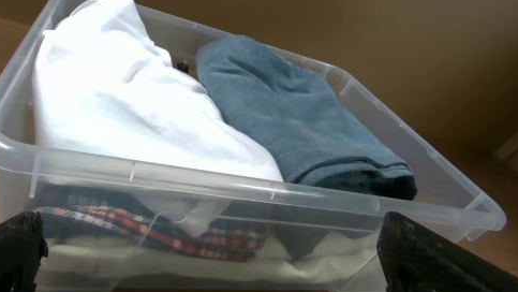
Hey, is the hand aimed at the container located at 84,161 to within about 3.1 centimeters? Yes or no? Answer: No
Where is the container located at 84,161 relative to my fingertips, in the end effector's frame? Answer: Left: 6.3 centimeters, down: 2.6 centimeters, forward: 6.8 centimeters
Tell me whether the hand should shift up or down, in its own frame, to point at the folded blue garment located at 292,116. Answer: Down
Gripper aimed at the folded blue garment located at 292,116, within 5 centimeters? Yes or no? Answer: No
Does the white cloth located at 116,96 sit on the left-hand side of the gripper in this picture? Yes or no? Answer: Yes
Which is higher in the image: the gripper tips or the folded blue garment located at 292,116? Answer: The folded blue garment located at 292,116
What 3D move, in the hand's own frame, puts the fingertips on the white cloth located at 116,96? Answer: Left: 6.6 centimeters, down: 2.5 centimeters, forward: 14.1 centimeters
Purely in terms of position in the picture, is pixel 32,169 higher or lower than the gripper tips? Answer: Higher
